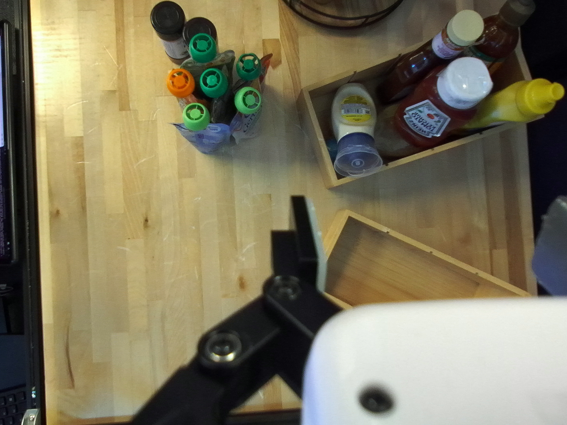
Operator: quick one: does the ketchup bottle near [434, 111] move right or left to get to the shallow wooden box near [316, 93]?
Robot: left
Operator: Given a 0.03 metres finger opening, is the ketchup bottle near [434, 111] too wide? (yes/no)
Robot: yes
